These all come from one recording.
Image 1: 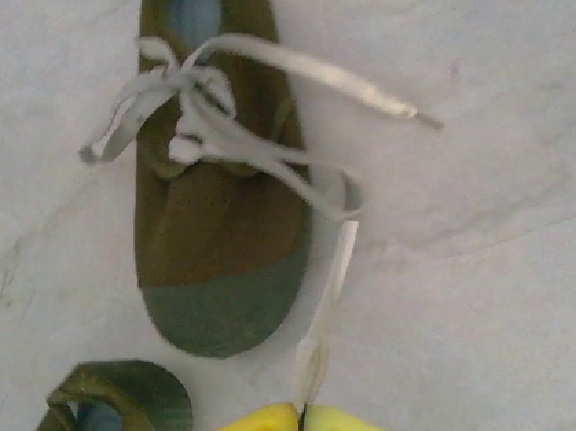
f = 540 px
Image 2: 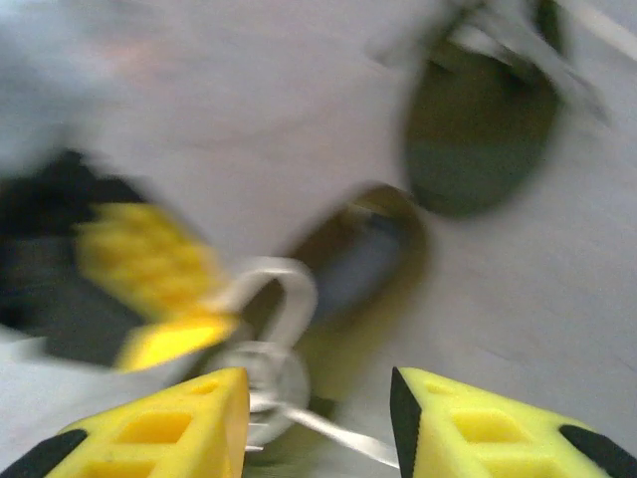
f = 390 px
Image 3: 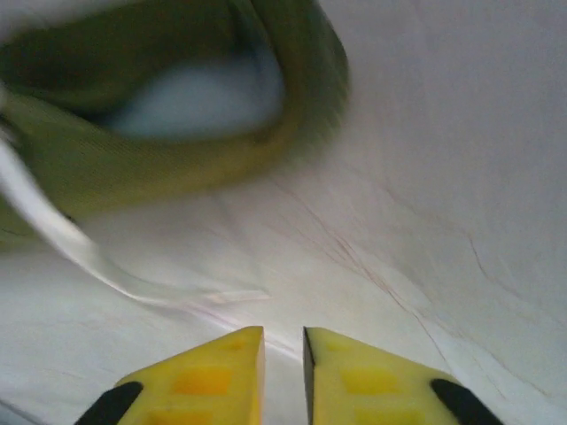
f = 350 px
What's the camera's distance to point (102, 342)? 18.1 cm or so.
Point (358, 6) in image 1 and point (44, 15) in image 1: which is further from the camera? Point (44, 15) in image 1.
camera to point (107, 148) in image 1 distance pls It's roughly 31.4 cm from the lens.
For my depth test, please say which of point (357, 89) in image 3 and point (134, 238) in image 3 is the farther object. Looks like point (134, 238) in image 3.
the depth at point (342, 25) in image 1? Around 34.2 cm.
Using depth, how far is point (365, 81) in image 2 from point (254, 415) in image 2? Just about 28.6 cm.
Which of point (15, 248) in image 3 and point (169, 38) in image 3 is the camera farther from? Point (15, 248) in image 3, it's more distant.
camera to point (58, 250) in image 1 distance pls Roughly 34.9 cm from the viewpoint.
